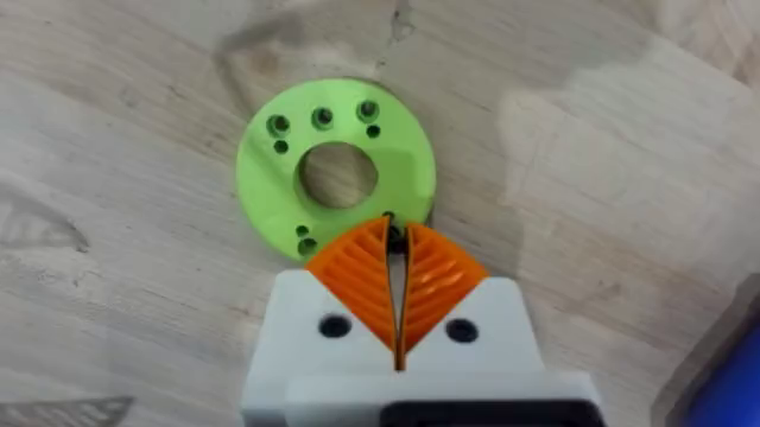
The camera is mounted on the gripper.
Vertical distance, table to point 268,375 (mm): 123
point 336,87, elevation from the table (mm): 17
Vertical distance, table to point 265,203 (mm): 19
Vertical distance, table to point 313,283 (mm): 90
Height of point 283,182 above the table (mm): 19
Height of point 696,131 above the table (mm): 0
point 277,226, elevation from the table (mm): 19
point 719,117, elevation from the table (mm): 0
